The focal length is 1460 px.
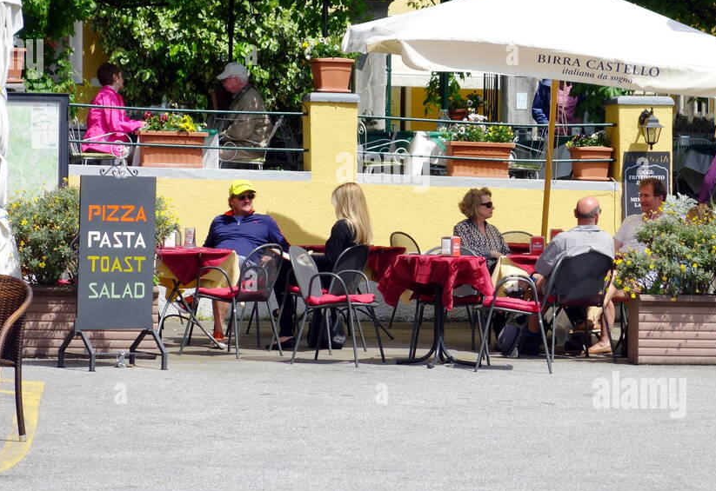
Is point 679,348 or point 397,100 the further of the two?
point 397,100

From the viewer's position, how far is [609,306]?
11561 millimetres

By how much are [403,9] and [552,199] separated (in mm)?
9507

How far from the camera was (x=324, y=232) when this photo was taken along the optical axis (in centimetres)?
1397

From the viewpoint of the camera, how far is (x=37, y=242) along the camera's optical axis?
34.4 feet

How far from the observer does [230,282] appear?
439 inches

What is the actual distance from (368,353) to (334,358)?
1.61 ft

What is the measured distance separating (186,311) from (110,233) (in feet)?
10.4

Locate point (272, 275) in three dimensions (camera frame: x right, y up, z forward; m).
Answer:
(-0.65, -0.23, 11.07)

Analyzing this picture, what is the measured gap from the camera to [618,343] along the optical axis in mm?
11162

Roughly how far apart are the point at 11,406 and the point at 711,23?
11.8 meters

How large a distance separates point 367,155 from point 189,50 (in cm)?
814

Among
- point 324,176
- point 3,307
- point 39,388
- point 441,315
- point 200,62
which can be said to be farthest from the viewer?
point 200,62

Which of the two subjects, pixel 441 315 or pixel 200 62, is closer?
pixel 441 315

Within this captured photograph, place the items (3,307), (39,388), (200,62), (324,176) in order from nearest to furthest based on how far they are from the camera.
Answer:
(3,307)
(39,388)
(324,176)
(200,62)

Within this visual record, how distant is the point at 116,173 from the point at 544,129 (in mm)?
5049

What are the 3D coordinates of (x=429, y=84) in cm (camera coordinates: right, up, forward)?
(98, 222, 2008)

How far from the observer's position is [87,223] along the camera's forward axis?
9.96m

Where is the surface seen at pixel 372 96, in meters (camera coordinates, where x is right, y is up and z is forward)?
(0.21, 2.12, 20.66)

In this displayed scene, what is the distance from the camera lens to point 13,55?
46.3 ft

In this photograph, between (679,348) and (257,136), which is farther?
(257,136)

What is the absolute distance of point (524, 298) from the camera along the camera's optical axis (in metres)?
11.2

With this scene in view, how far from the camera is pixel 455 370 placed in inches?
408
